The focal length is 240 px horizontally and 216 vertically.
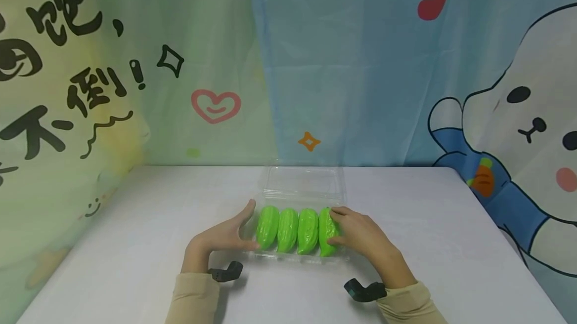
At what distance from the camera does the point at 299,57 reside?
524 mm

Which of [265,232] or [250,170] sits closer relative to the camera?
[265,232]

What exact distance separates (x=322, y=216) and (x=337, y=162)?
0.233m

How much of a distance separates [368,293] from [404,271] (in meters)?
0.073

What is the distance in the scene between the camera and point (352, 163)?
737 mm

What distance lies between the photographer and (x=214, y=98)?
59.9cm

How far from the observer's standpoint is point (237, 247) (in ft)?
1.535

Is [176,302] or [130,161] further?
[130,161]

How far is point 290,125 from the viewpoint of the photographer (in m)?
0.662

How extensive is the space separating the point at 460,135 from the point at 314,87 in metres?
0.389

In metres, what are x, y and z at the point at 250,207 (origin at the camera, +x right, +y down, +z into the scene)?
(-0.086, 0.115, 0.552)

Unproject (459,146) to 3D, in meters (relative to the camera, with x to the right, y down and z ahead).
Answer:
(0.436, -0.044, 0.645)

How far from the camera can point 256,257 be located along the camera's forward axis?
1.741ft

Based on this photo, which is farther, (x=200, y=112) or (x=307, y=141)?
(x=307, y=141)

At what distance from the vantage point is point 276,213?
1.873 ft

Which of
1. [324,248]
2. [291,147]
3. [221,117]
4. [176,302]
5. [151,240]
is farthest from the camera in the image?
[291,147]

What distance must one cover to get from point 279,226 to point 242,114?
335 mm

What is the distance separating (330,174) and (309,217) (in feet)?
0.697

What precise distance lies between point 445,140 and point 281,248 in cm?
55.9

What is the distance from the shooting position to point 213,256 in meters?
0.554

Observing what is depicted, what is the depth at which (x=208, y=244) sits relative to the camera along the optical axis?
0.452 metres

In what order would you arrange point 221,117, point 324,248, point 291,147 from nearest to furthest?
point 324,248
point 221,117
point 291,147

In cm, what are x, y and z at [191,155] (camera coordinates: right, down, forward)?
(-30.7, -2.3, 76.0)
